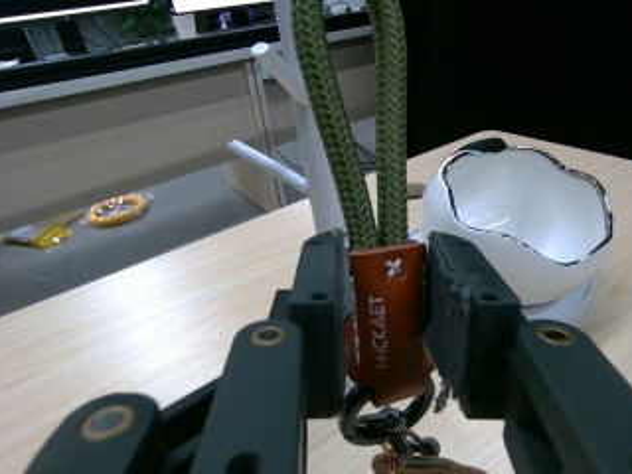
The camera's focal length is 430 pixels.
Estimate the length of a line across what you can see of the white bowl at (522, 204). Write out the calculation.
True size ~ 12.7 cm
Edge pixels: (442, 165), (599, 268)
Apparent size = sqrt((599 - 442)**2 + (268 - 165)**2) = 188 px
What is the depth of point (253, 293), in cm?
39.8
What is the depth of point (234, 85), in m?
1.54
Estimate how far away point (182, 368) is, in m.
0.33
